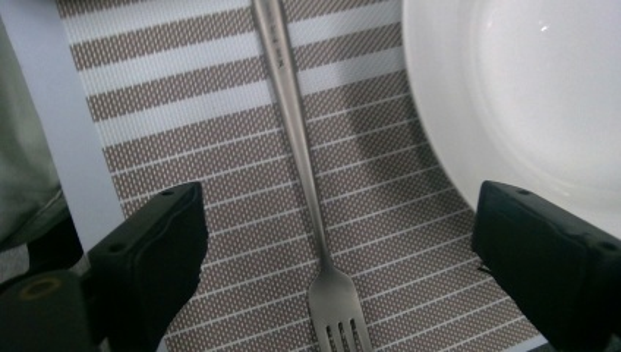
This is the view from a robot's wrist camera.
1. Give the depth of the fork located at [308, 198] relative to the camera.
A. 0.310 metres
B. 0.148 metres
B
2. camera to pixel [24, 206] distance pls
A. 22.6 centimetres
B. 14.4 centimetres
A
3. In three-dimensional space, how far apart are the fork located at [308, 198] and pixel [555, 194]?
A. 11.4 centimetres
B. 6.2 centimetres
A
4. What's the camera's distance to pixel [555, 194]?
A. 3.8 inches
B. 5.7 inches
B
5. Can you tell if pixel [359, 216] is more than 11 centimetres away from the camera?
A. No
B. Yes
B
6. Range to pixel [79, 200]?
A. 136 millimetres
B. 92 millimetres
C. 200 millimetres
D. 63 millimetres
A
